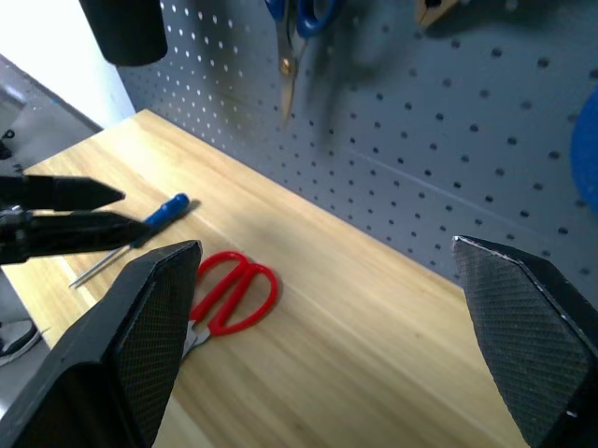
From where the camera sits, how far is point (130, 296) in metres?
0.069

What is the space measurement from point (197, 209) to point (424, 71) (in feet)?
1.005

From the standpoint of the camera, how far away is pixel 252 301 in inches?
14.03

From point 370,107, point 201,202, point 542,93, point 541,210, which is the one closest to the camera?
point 542,93

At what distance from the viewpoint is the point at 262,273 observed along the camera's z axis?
1.235ft

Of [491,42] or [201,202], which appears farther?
[201,202]

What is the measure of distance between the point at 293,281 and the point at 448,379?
0.531 ft

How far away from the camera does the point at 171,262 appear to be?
3.25 inches

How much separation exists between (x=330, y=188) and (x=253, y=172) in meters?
0.132

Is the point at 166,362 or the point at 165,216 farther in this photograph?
the point at 165,216

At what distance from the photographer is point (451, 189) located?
28.9 cm

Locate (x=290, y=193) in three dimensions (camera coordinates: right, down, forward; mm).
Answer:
(-1, -35, 454)

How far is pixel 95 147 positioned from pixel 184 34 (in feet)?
0.868

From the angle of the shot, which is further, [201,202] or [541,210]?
[201,202]

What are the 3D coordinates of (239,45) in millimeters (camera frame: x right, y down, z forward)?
(-51, -176, 361)

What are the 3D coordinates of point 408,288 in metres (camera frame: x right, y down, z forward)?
(0.112, 0.064, 0.345)

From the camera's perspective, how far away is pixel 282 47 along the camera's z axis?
273 mm

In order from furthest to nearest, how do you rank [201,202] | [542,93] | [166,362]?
1. [201,202]
2. [542,93]
3. [166,362]

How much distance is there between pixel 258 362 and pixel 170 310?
0.258m

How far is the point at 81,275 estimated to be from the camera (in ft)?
1.270

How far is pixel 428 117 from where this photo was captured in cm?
26.3

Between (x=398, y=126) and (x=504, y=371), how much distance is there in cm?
23.7

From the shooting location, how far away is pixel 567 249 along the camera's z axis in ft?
0.812
